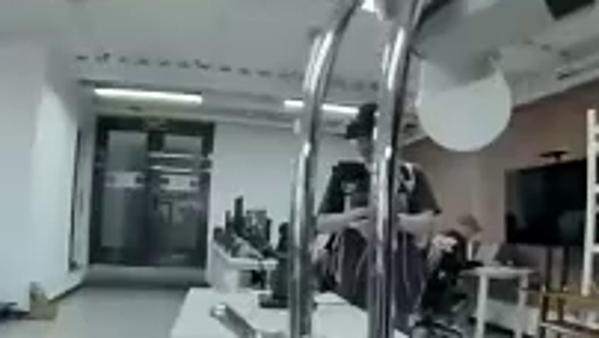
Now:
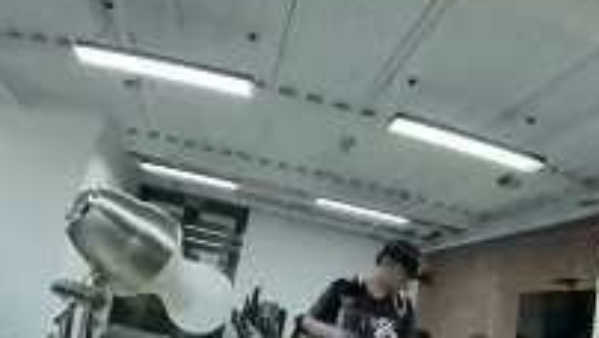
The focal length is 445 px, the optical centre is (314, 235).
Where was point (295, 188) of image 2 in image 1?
[260, 93]
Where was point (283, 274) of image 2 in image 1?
[260, 185]
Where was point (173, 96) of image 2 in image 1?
[122, 6]
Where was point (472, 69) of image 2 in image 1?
out of view
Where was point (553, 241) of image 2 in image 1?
[534, 117]
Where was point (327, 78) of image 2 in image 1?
out of view
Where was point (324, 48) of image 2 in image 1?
out of view
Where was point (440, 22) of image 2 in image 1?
out of view
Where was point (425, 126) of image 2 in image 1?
hidden
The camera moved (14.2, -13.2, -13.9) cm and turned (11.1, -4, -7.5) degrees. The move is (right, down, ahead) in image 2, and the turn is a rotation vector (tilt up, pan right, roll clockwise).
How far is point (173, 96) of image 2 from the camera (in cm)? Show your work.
In image 1: (122, 6)
Lens distortion: too large to triangulate
Estimated depth ≈ 419.4 cm
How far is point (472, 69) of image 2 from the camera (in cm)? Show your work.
In image 1: out of view, so can't triangulate
Estimated depth ≈ 286.0 cm
